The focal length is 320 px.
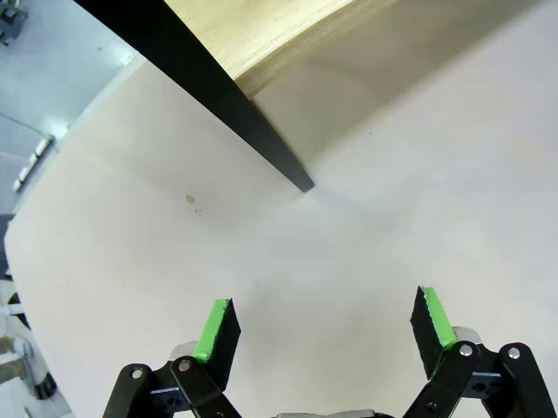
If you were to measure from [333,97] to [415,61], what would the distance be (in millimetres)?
82

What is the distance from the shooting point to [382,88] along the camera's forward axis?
23.8cm

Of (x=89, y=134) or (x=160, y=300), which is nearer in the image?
(x=160, y=300)

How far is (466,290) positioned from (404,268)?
55 mm

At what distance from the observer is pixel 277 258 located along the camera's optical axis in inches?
9.60

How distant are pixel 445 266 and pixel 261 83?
21.5cm

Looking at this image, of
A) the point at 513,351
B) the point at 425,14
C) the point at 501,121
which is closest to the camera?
the point at 513,351

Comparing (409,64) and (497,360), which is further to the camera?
(409,64)

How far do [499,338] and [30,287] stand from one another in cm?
51.0

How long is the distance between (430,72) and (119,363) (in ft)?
1.32

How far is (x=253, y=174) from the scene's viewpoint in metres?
0.25

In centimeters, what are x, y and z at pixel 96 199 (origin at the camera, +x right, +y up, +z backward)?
(-18.9, 1.4, -28.9)

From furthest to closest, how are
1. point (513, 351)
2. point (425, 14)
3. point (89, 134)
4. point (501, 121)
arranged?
1. point (89, 134)
2. point (425, 14)
3. point (501, 121)
4. point (513, 351)

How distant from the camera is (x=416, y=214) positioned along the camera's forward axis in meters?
0.22

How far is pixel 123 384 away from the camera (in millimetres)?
80

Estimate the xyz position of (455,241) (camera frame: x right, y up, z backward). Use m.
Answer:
(0.133, -0.021, -0.214)

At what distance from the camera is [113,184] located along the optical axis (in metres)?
0.29

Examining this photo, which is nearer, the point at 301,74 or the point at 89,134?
the point at 301,74

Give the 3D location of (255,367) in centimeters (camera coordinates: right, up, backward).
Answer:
(-2.0, -12.7, -23.9)

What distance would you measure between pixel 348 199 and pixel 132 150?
0.684 ft

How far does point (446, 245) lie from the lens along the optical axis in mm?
216

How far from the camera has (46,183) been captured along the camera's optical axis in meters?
0.31

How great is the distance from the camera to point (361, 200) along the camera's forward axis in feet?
0.77
